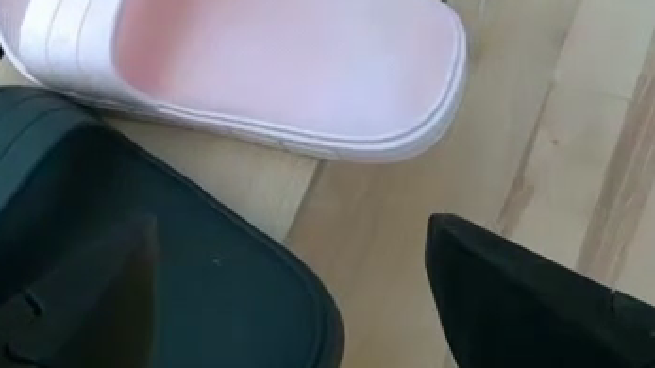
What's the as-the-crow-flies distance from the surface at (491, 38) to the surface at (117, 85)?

approximately 12.2 inches

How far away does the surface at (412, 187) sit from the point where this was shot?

approximately 16.3 inches

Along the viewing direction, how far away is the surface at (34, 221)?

approximately 7.8 inches

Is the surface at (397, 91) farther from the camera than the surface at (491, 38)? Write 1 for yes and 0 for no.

0

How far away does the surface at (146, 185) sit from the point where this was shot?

approximately 8.2 inches

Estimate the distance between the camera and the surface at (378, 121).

approximately 7.3 inches

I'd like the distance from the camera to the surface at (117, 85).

approximately 8.0 inches

